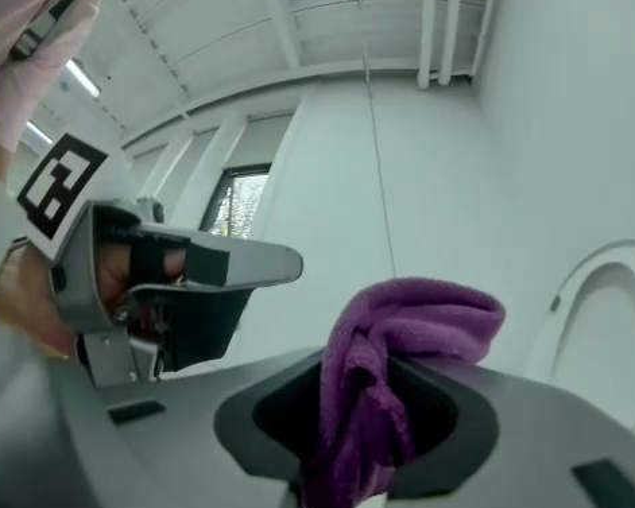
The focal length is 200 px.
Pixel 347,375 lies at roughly 3.2 in from the camera.
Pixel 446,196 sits 36.8 in from the camera.
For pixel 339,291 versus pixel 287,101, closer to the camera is pixel 339,291.
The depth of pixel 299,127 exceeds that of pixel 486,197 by 24.9 in.
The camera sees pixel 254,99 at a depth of 73.1 in.
